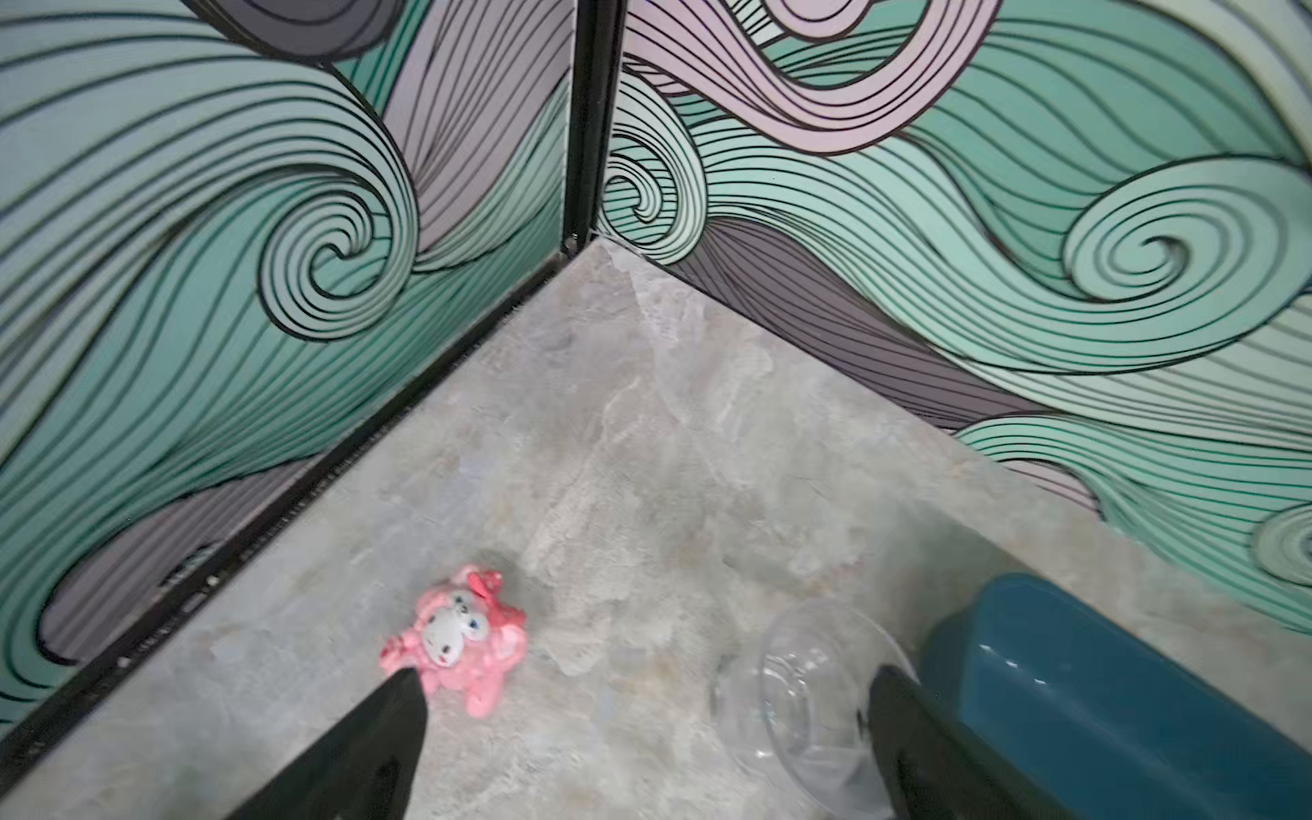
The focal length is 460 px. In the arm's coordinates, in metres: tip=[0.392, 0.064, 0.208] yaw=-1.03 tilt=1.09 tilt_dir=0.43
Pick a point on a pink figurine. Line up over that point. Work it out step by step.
Pink figurine: at (458, 639)
Spot straight below the gripper: (563, 739)
Error right in the image ≈ -0.059 m
Error up in the image ≈ 0.038 m
Image right, in the arm's axes = (cos(yaw), sin(yaw)) = (cos(-1.03), sin(-1.03)) = (0.515, -0.857)
Image up, in the arm's axes = (-sin(yaw), cos(yaw)) = (0.857, 0.515)
Move = error right × image right + error up × image up = -0.059 × (0.515, -0.857) + 0.038 × (0.857, 0.515) = (0.002, 0.070) m
Target = tip + move = (0.392, 0.064) + (0.002, 0.070) = (0.394, 0.134) m
Distance to move = √(0.002² + 0.070²) = 0.070 m
Already lined up (within 0.02 m)? 0.070 ≥ 0.02, so no
